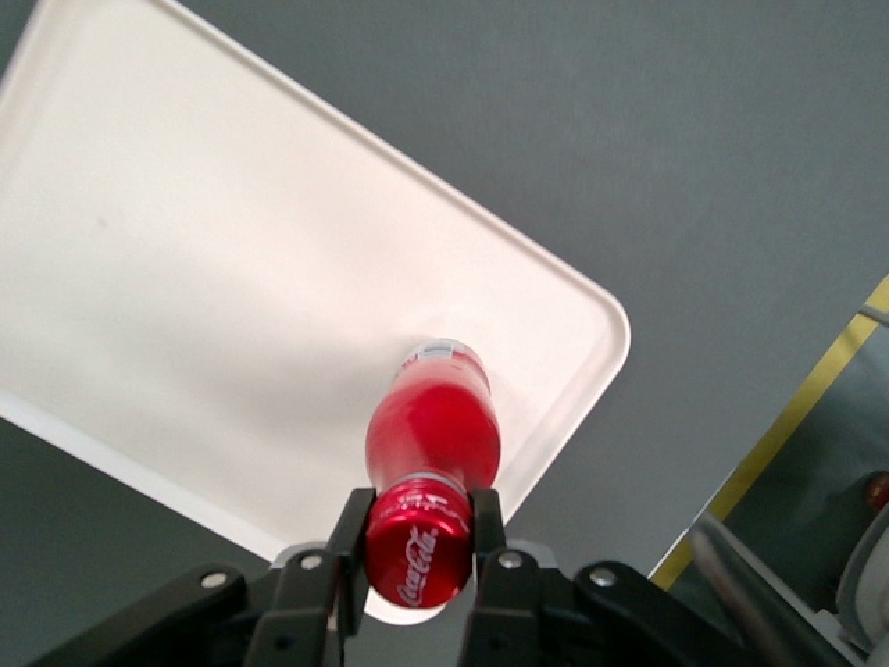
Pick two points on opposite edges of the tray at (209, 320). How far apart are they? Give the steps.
Real size: about 25.9 cm
Edge pixels: (129, 484), (366, 131)
Apparent size = sqrt((366 - 129)^2 + (484 - 131)^2) = 425 px
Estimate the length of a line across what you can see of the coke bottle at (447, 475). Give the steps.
Real size: about 4.2 cm
Edge pixels: (370, 475), (495, 475)
Apparent size = 495 - 370 = 125 px
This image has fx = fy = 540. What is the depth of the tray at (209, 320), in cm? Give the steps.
Depth = focal length * real size / apparent size = 540 * 25.9 / 425 = 32.9 cm
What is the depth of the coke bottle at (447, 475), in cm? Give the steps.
Depth = focal length * real size / apparent size = 540 * 4.2 / 125 = 18.1 cm
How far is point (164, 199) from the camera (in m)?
0.30
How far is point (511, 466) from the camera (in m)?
0.34
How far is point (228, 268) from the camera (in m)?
0.31
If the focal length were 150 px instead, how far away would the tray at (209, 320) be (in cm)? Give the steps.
Depth = focal length * real size / apparent size = 150 * 25.9 / 425 = 9.1 cm
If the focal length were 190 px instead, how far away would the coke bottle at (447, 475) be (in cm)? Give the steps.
Depth = focal length * real size / apparent size = 190 * 4.2 / 125 = 6.4 cm
